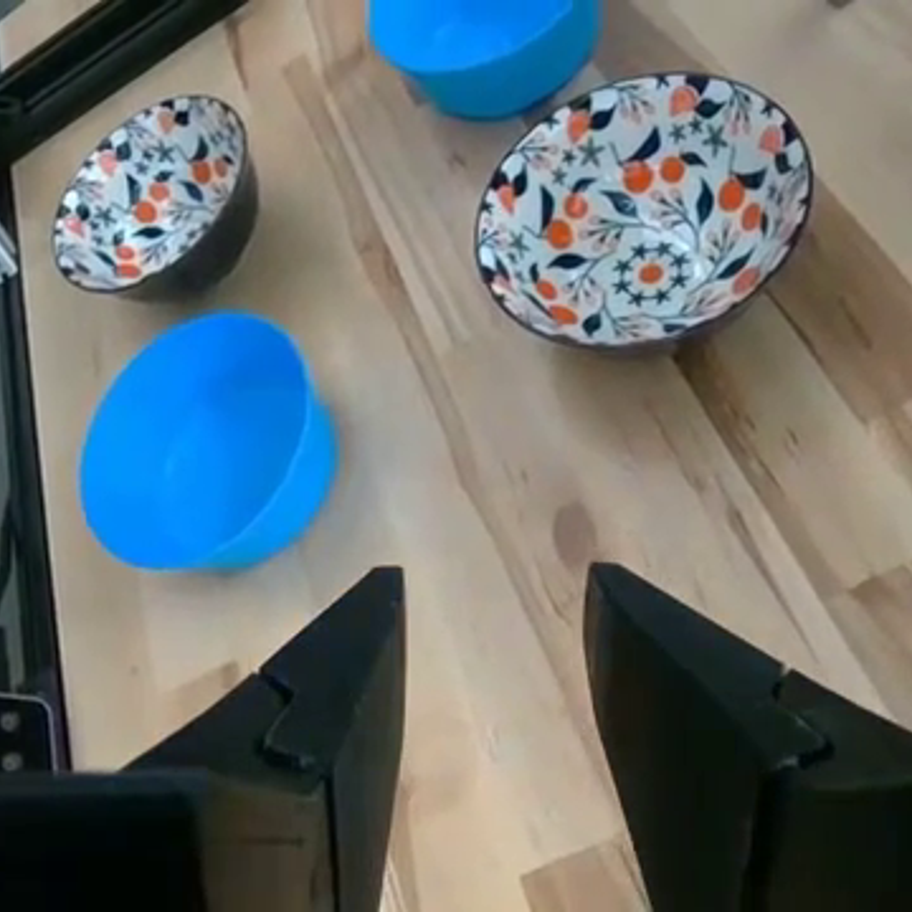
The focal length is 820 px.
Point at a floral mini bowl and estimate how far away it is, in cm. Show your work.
Position in the image: (644, 211)
Opposite edges: (644, 77), (644, 345)
Apparent size = 345 - 77 = 268 px
Physical size ~ 10.5 cm
Depth = focal length * physical size / apparent size = 820 * 10.5 / 268 = 32.1 cm
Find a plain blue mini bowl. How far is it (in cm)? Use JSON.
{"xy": [211, 444], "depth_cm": 40.7}
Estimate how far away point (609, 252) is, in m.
0.35
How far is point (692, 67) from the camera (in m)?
0.38
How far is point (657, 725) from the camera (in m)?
0.08
